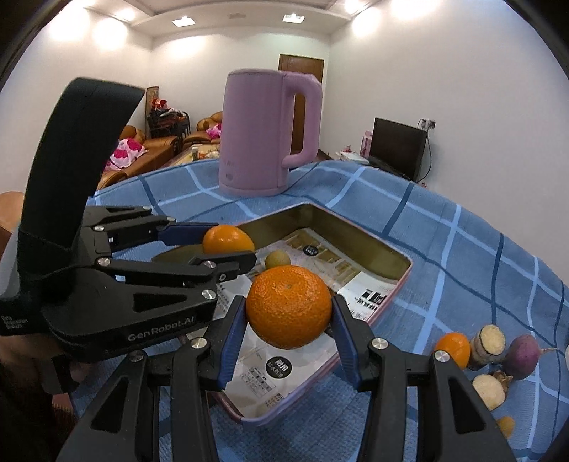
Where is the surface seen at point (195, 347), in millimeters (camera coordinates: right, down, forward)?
(-35, 39, 72)

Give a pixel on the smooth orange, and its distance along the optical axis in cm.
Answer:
(227,239), 16.0 cm

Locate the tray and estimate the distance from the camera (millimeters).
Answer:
(391, 265), 210 millimeters

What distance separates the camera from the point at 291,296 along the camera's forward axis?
10.2 cm

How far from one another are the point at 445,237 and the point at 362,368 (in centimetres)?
32.2

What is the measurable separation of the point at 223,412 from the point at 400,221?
33.4 centimetres

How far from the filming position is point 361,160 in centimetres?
204.9

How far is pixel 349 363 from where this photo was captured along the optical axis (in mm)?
74

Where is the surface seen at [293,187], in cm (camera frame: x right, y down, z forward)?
(1.2, -10.9, 40.6)

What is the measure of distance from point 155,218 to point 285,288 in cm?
11.4

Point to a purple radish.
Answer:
(526,351)

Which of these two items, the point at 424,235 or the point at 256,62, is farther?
the point at 256,62

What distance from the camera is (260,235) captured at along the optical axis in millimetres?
241

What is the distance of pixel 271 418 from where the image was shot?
8.3cm

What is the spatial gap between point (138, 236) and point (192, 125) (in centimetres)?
445.3

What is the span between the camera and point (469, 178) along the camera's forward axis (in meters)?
1.031

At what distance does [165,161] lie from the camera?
2.520 metres

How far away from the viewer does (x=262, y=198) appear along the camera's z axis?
1.166ft

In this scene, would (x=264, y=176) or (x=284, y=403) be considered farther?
(x=264, y=176)

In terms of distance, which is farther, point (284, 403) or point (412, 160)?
point (412, 160)
